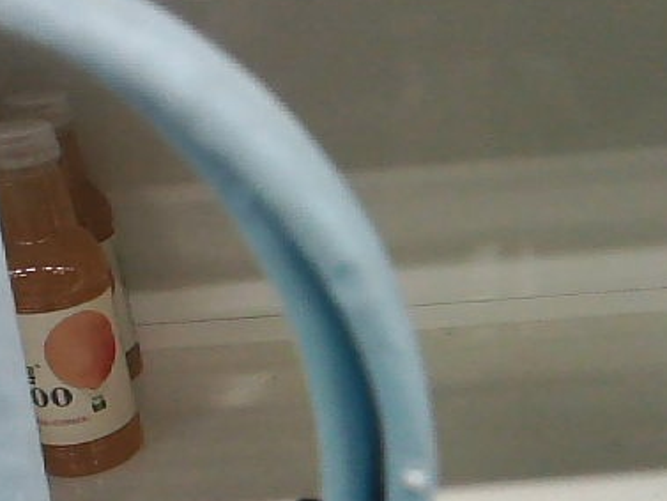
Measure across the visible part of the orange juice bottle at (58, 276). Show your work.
Actual span ≈ 19.2 cm
Endpoints: (26, 120), (98, 471)
Span in the image = sqrt((98 - 26)^2 + (471 - 120)^2) = 358 px
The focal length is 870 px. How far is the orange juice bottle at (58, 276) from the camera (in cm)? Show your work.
Depth = focal length * actual span / span in the image = 870 * 19.2 / 358 = 46.7 cm
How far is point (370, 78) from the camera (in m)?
0.58
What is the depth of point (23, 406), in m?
0.23
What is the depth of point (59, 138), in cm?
49.9
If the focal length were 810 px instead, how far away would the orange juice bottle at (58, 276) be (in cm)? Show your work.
Depth = focal length * actual span / span in the image = 810 * 19.2 / 358 = 43.4 cm
